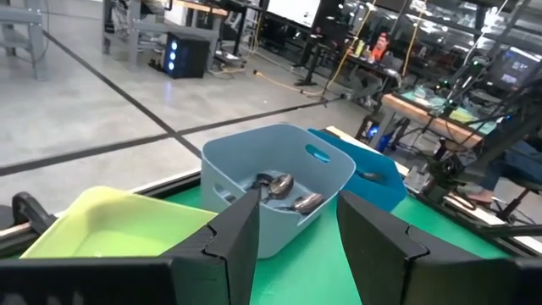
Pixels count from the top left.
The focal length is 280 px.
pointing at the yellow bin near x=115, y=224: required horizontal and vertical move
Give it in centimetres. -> Approximately 22.6 centimeters to the left and 15.9 centimeters down.
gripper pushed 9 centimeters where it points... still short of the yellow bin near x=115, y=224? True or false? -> true
